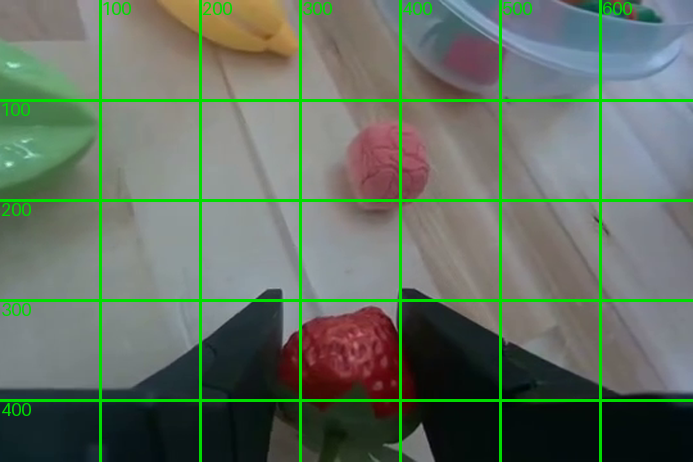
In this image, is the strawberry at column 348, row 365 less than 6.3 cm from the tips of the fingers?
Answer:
Yep.
